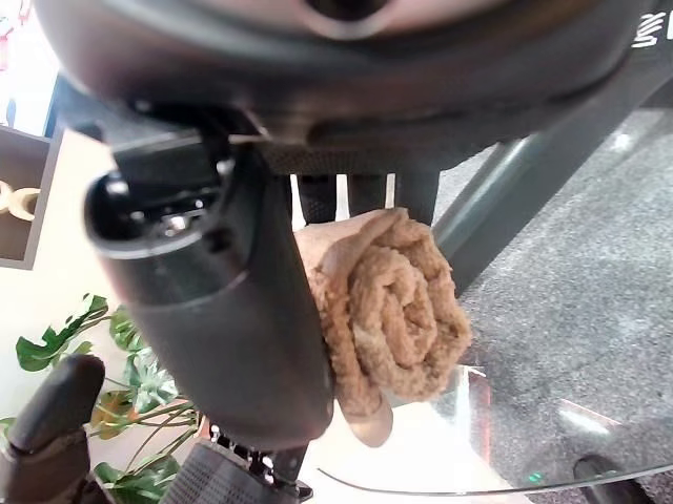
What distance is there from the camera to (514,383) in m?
0.547

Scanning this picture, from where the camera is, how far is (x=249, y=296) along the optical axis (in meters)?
0.063

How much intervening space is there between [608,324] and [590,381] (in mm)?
89

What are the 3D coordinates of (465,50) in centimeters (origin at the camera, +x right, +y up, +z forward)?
(1.7, 2.7, 4.2)

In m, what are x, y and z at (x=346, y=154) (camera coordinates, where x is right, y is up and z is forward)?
(0.002, 0.022, 0.065)

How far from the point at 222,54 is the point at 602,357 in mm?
617

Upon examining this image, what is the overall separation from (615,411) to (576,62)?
59.4cm

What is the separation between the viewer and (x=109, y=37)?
4.0 centimetres

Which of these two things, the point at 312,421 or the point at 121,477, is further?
the point at 121,477

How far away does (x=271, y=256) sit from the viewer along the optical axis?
6.5 centimetres

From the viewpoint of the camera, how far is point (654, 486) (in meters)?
0.406

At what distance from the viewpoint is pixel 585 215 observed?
1.702 ft

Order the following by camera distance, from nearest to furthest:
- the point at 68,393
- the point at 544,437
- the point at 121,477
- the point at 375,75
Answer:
the point at 375,75 < the point at 68,393 < the point at 544,437 < the point at 121,477

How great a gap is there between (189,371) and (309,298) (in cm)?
3.1

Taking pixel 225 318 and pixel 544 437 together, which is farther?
pixel 544 437

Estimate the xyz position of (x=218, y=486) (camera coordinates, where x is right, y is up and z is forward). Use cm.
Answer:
(-6.6, -12.7, 17.9)

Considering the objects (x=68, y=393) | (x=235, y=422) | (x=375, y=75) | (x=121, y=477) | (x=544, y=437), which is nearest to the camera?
(x=375, y=75)

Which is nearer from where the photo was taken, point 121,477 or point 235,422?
point 235,422

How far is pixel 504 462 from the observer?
538 mm

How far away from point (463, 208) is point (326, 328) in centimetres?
29.3

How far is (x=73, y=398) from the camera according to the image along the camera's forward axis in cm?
15.4

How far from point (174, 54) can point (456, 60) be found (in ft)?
0.122

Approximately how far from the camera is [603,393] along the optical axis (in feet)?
1.516
